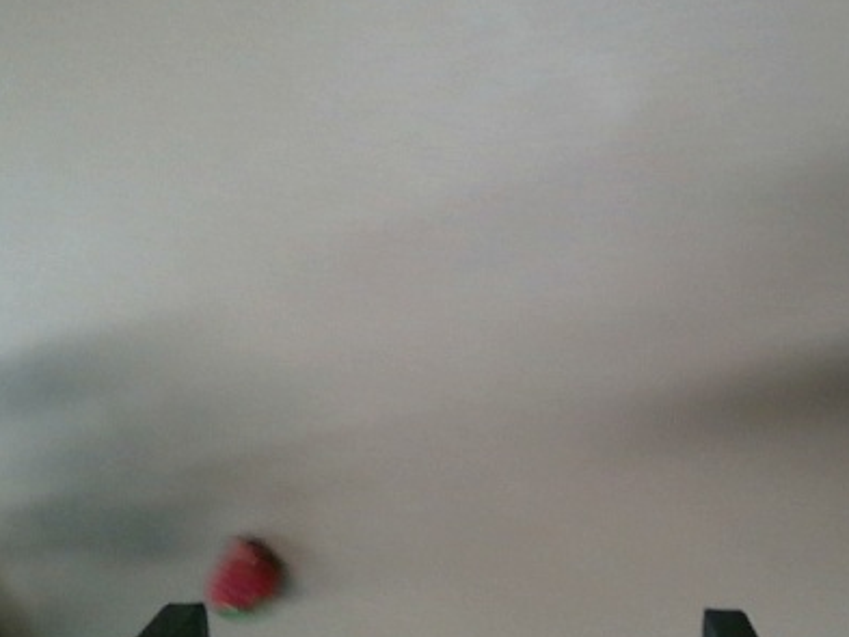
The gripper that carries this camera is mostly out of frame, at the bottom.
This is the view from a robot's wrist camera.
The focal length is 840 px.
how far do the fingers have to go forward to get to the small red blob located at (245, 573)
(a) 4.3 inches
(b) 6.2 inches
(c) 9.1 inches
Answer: (c)
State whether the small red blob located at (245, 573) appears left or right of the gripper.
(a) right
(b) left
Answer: (b)
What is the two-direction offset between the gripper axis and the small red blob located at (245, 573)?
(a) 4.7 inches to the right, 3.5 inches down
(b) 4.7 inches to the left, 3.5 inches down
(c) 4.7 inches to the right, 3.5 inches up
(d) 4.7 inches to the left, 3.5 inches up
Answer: (b)
